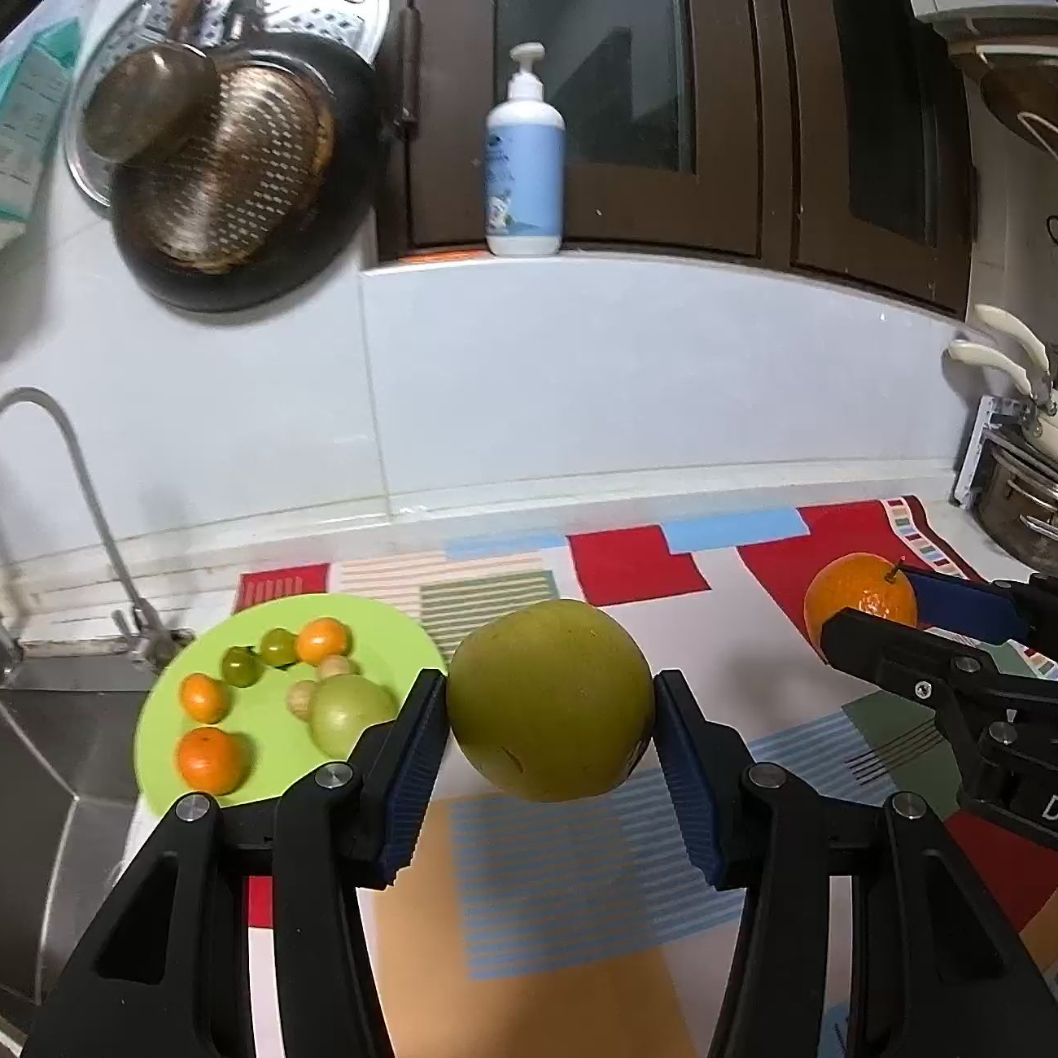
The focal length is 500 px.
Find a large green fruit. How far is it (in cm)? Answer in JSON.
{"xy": [549, 701], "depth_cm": 9.9}
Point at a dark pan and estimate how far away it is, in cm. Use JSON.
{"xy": [247, 180], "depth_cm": 21.0}
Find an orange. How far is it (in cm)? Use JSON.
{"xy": [863, 601], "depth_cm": 13.1}
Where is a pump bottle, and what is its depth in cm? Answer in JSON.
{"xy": [525, 163], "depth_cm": 28.8}
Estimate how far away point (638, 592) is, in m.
0.394
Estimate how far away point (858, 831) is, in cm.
6.3
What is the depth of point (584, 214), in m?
0.370
